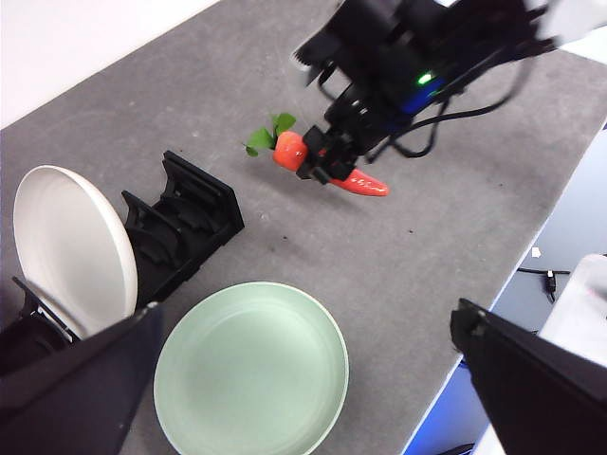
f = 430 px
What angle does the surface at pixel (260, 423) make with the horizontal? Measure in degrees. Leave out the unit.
2
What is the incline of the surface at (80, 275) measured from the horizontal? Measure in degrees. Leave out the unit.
53
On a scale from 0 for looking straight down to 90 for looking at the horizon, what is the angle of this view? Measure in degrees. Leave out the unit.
35
